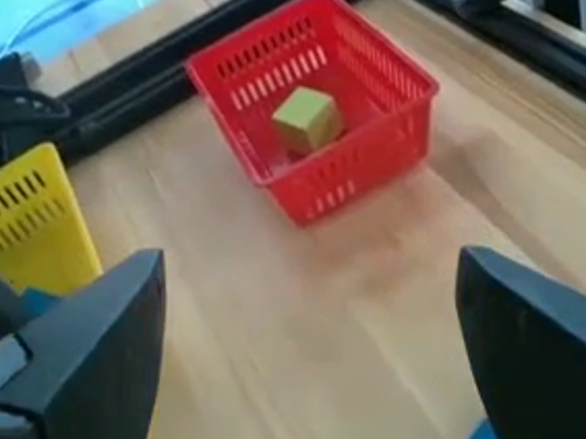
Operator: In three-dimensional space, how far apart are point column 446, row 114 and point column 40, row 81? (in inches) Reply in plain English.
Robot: Going straight from point column 446, row 114 to point column 40, row 81 covers 15.6 in.
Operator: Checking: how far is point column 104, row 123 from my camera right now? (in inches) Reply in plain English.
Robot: From where the picture was taken, point column 104, row 123 is about 20.2 in away.
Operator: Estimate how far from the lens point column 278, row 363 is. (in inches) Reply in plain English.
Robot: Along the camera's viewing axis, point column 278, row 363 is 13.8 in out.
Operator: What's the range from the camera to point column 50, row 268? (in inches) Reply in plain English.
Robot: The camera is separated from point column 50, row 268 by 17.5 in.
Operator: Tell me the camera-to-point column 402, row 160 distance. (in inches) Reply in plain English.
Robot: In camera coordinates, point column 402, row 160 has a depth of 15.8 in.
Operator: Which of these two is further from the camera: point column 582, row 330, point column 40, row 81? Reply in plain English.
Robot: In terms of distance to the camera, between point column 582, row 330 and point column 40, row 81 the larger belongs to point column 40, row 81.
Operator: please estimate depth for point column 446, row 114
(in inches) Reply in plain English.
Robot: The z-distance from the camera to point column 446, row 114 is 16.9 in.
